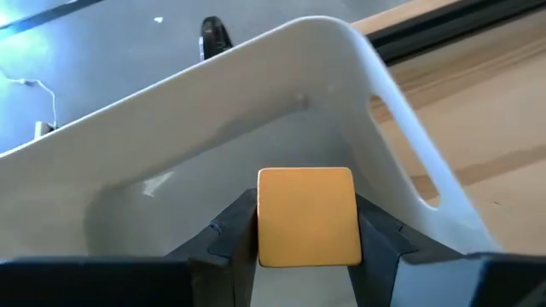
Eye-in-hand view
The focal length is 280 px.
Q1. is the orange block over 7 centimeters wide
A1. Nope

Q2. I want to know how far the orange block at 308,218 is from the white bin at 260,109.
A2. About 11.4 centimeters apart.

